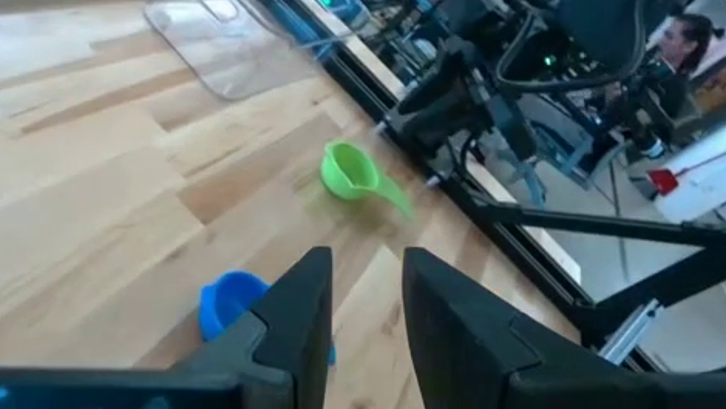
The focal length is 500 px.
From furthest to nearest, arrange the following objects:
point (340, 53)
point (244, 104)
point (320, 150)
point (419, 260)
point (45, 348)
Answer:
point (340, 53) > point (320, 150) > point (244, 104) > point (45, 348) > point (419, 260)

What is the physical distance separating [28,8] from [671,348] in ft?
12.128

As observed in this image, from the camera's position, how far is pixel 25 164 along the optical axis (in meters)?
0.337

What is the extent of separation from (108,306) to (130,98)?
0.683ft

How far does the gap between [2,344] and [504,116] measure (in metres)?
0.393

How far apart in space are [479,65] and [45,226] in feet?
1.284

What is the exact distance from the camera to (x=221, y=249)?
410 millimetres

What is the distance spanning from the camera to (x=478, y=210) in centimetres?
74.0

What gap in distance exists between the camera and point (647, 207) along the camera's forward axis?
474.8cm

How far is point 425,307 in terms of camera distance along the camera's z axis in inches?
3.50

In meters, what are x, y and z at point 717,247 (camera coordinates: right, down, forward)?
(0.431, 0.052, 0.640)

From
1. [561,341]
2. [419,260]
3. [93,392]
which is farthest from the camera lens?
[419,260]

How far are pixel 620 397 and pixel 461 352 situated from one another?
3.3 cm

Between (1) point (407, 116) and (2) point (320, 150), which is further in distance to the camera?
(1) point (407, 116)

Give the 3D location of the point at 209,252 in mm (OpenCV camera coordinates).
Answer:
(-126, 39, 401)

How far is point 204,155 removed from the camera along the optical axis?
0.461m

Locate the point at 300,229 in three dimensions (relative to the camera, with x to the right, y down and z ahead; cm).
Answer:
(-6.2, 2.4, 49.0)

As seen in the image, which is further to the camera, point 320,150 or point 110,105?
point 320,150

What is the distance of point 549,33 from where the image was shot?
0.428m

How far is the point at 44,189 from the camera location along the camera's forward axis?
0.336 m

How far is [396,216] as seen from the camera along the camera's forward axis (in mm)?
620

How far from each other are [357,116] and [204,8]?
0.910 feet

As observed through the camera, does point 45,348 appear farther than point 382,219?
No
